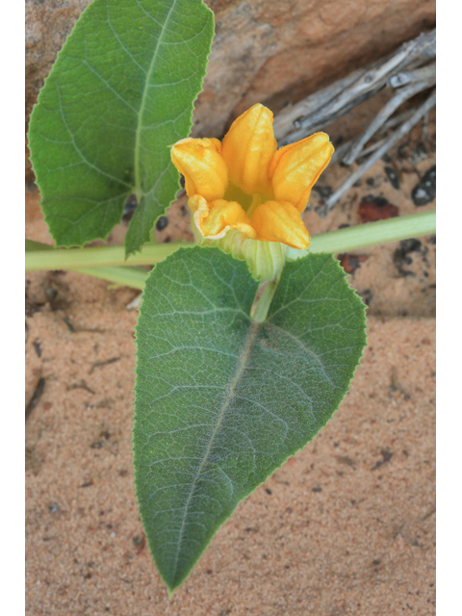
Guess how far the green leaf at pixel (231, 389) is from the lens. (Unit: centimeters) About 44.5 centimeters.
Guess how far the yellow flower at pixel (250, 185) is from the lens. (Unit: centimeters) About 44.9 centimeters.
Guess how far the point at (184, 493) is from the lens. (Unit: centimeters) About 43.2 centimeters.
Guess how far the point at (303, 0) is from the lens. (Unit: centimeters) About 58.6 centimeters.
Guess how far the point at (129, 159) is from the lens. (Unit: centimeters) About 53.3 centimeters.
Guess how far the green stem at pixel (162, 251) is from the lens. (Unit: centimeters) About 53.4 centimeters.
